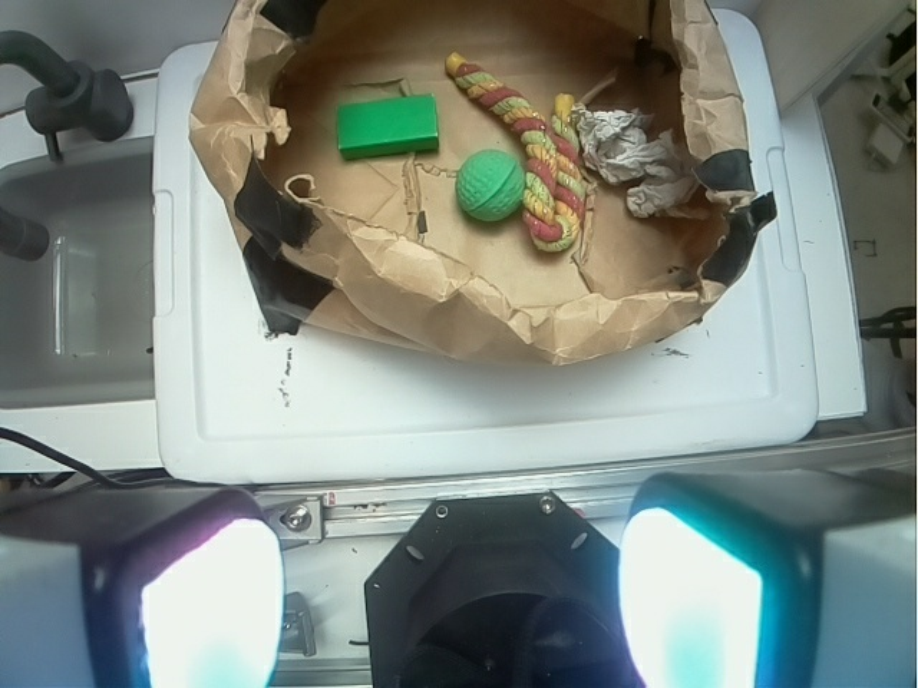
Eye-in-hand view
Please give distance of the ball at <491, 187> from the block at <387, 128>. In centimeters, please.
7.9 cm
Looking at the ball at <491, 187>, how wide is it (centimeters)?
3.9 cm
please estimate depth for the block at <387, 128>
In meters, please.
0.288 m
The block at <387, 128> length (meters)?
0.063 m
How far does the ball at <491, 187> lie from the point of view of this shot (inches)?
10.4 in
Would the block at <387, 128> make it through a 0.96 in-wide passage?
No
